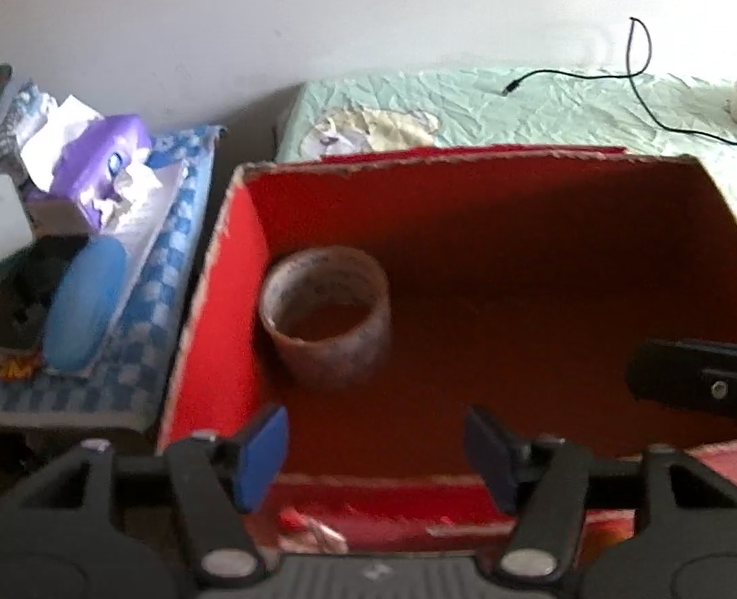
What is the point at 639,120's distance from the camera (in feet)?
1.722

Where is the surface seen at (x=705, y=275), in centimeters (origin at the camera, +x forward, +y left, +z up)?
(27.0, -21.3, 1.5)

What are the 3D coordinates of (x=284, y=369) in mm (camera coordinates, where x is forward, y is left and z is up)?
(350, 59, -49)

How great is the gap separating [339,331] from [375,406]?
0.223ft

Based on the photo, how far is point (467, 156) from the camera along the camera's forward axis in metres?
0.284

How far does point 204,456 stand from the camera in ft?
0.315

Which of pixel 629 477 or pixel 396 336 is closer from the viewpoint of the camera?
pixel 629 477

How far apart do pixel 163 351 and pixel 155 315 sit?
1.44 inches

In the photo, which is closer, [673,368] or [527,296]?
[673,368]

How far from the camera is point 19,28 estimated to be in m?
0.545

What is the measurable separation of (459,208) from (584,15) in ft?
1.516

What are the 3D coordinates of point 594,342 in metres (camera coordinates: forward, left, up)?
(0.340, -0.162, -0.032)

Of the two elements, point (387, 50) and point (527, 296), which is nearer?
point (527, 296)

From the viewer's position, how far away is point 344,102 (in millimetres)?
595

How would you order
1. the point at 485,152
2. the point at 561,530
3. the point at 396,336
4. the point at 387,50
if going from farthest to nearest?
the point at 387,50 → the point at 396,336 → the point at 485,152 → the point at 561,530

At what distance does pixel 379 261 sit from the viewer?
1.163 feet

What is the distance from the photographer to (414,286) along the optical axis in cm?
37.4

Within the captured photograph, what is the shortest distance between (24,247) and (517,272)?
46.3 cm

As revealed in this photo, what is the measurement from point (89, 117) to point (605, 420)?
0.637m

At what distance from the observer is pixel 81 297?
0.405 metres

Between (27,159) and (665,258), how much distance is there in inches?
24.41

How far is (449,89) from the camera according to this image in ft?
1.948

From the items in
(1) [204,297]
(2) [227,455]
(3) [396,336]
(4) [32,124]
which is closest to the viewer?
(2) [227,455]
